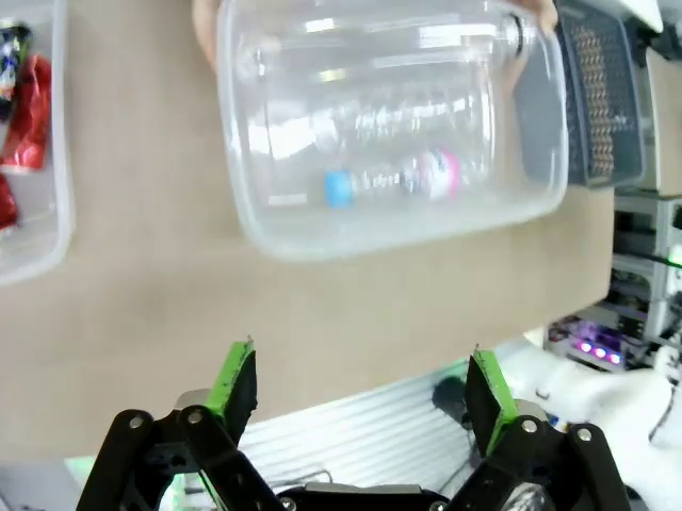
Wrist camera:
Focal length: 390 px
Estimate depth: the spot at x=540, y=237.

0.606m.

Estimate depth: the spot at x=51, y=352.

0.352m.

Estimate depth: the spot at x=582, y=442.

0.081m.

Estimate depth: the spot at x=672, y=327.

1.356m.

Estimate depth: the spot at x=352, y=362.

0.505m.

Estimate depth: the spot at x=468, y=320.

0.571m.

